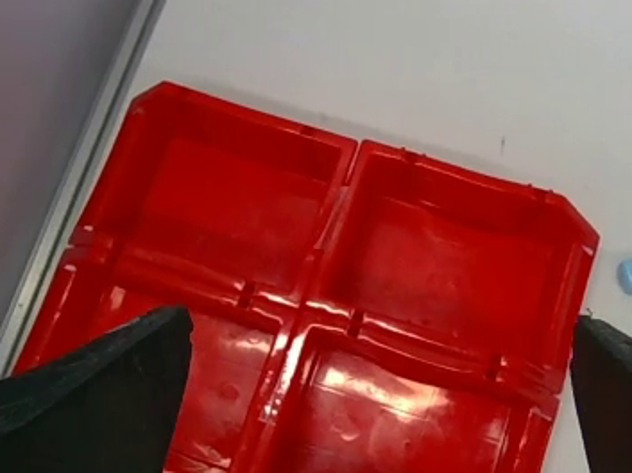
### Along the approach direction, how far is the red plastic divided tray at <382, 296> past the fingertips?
22.0 cm

